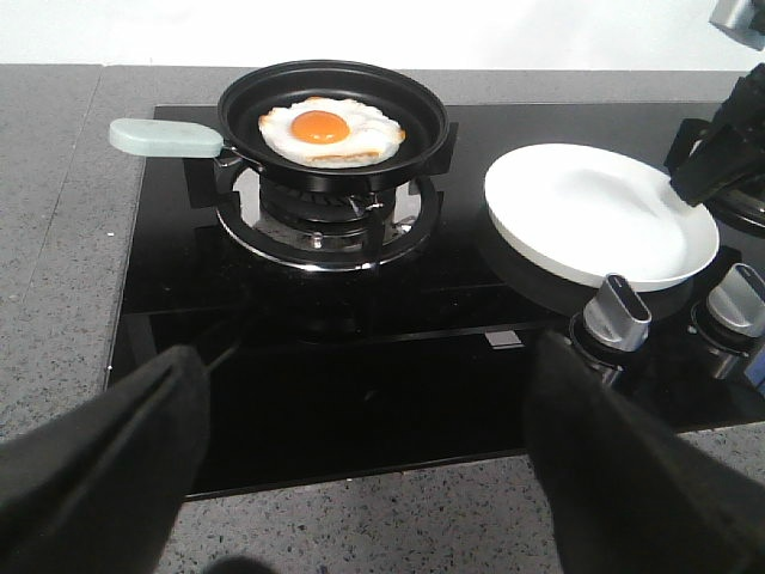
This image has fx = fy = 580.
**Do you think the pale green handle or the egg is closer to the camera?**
The pale green handle.

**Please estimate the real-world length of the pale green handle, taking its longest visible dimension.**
0.062 meters.

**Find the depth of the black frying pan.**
0.468 meters.

